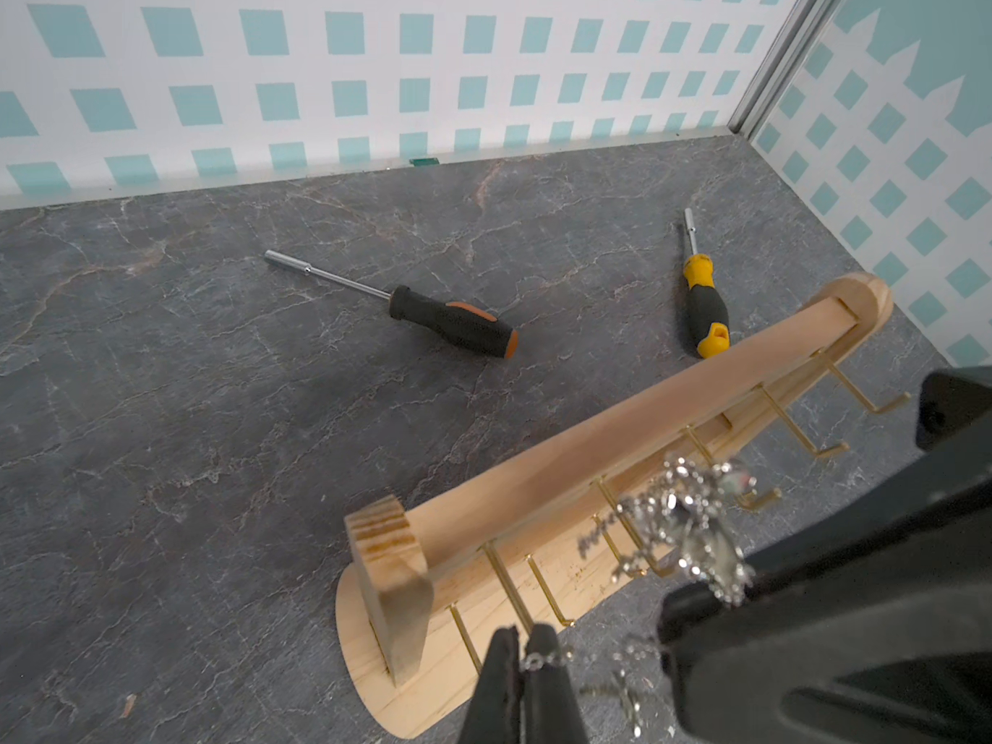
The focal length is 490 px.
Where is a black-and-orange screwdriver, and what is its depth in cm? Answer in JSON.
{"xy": [460, 322], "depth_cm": 35.4}
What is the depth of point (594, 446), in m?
0.147
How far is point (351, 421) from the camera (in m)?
0.325
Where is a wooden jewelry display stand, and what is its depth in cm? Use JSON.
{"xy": [411, 606], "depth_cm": 11.3}
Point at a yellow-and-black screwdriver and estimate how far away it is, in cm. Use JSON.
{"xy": [706, 301], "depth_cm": 43.4}
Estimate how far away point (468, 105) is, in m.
0.499
